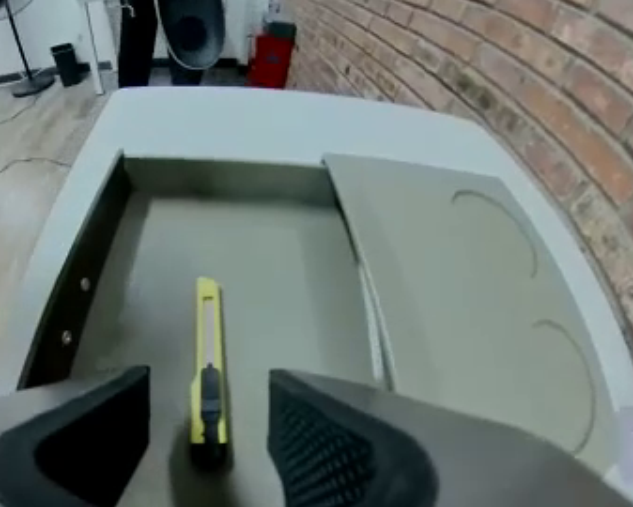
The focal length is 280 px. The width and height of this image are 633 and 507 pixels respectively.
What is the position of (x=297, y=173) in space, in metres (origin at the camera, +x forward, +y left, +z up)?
(0.196, 0.012, 0.056)

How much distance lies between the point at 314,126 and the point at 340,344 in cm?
24.4

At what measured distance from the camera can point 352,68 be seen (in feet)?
2.79

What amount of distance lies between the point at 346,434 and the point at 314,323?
95 mm

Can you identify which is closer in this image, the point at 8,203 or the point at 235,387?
the point at 235,387

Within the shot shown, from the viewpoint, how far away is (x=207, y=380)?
0.12 meters

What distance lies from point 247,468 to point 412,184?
19.6cm

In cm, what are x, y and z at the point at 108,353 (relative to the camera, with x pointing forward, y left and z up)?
(11.6, 10.2, -5.6)

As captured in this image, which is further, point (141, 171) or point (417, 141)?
point (417, 141)

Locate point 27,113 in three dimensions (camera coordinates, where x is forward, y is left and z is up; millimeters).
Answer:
(1022, 1762, 881)

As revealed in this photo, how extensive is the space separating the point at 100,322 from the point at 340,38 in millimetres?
1123

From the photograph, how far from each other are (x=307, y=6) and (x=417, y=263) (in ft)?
4.87

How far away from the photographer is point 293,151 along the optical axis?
27.2 cm

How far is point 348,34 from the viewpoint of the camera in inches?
32.68

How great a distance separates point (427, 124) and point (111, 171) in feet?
1.37

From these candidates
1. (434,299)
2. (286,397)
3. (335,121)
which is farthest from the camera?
(335,121)

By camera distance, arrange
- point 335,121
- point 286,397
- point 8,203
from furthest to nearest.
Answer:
point 8,203 > point 335,121 > point 286,397

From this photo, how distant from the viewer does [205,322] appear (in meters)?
0.14

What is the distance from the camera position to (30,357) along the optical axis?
76mm

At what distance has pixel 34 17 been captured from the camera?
3.137ft

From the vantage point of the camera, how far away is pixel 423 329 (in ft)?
0.47

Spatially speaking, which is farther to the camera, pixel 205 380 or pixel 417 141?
pixel 417 141

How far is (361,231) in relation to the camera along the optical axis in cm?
16.5
